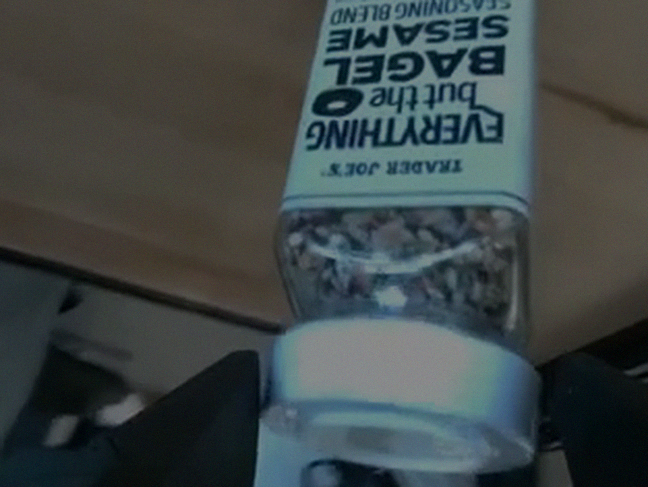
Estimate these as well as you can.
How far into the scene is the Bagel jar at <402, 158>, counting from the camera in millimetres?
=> 110mm
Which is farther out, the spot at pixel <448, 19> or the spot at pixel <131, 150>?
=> the spot at pixel <131, 150>
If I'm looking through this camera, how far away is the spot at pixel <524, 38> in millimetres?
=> 118mm
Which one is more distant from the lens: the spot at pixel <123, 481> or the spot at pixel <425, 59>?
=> the spot at pixel <425, 59>
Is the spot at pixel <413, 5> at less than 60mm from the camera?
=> no
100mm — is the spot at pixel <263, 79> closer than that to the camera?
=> no
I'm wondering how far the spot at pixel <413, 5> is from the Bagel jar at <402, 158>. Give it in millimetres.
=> 36mm
